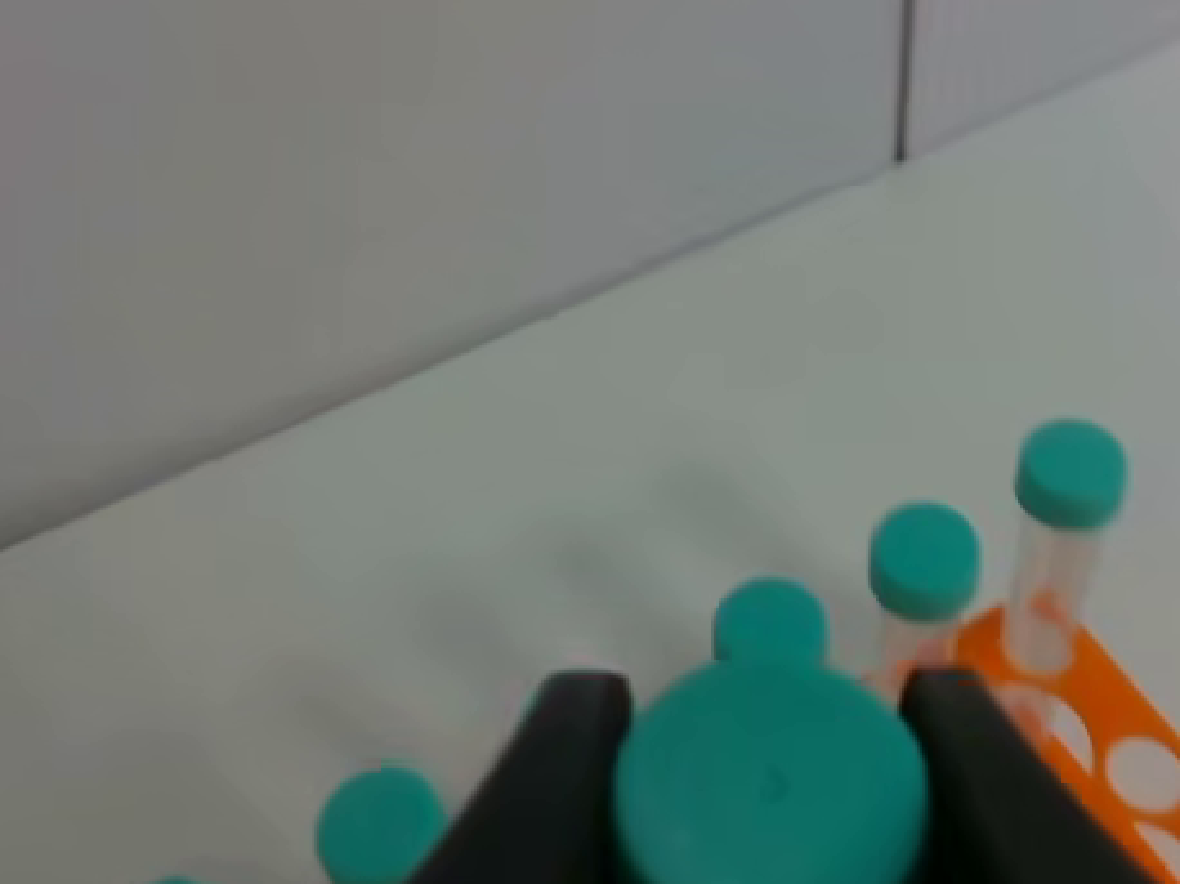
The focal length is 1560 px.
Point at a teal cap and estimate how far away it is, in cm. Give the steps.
Location: (771, 789)
Edge pixels: (619, 836), (923, 836)
Span in pixels = 923 - 619 = 304 px
Real span ≈ 1.8 cm
Distance = focal length × real span / span in pixels = 1560 × 1.8 / 304 = 9.2 cm
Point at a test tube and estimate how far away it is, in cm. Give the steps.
Location: (926, 547)
Edge pixels: (877, 600), (970, 600)
Span in pixels = 970 - 877 = 93 px
Real span ≈ 1.9 cm
Distance = focal length × real span / span in pixels = 1560 × 1.9 / 93 = 31.9 cm
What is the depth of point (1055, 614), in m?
0.379
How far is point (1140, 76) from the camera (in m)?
0.635
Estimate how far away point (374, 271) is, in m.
0.523
